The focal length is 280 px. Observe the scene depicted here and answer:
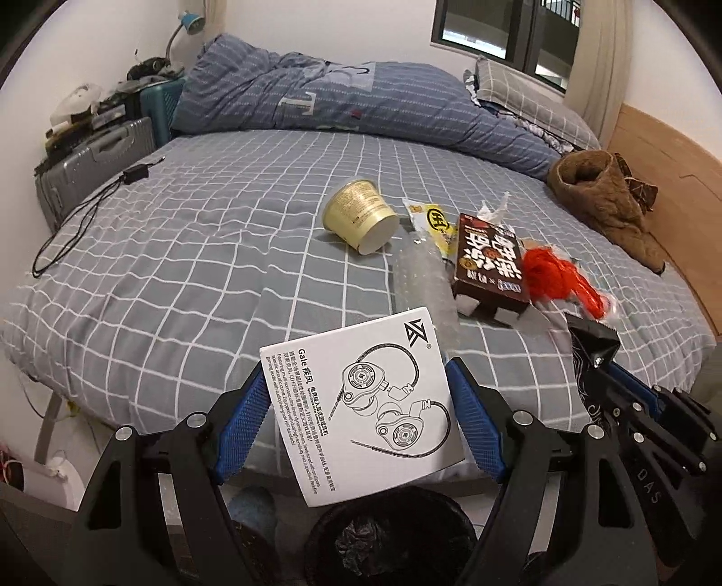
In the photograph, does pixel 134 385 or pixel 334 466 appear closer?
pixel 334 466

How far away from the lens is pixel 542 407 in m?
0.214

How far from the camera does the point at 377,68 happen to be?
2.449ft

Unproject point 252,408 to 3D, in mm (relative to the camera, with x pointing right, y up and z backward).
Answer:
(-38, -40, -89)

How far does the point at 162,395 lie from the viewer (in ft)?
0.635

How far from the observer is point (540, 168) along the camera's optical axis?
80.8 centimetres

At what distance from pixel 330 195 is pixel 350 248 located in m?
0.071

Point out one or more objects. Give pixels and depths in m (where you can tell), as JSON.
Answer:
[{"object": "white earphone box", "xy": [366, 406], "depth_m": 0.098}, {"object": "yellow paper cup", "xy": [361, 214], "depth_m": 0.303}, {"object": "black cable", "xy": [136, 174]}, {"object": "grey suitcase", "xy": [90, 162]}, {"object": "grey checked bed", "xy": [203, 253], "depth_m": 0.304}, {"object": "black liner", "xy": [388, 537]}]

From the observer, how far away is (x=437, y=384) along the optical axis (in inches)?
4.03

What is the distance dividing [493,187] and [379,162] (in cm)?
31.9

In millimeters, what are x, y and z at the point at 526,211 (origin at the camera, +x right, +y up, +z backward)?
(409, 205, -562)

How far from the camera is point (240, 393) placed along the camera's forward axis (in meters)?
0.088

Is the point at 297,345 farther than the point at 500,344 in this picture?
No

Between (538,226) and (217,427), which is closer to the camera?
(217,427)

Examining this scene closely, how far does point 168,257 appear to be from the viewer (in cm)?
28.7

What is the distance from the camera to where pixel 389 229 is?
0.328 meters

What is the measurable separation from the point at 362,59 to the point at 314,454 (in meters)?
1.325

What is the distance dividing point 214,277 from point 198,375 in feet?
0.393
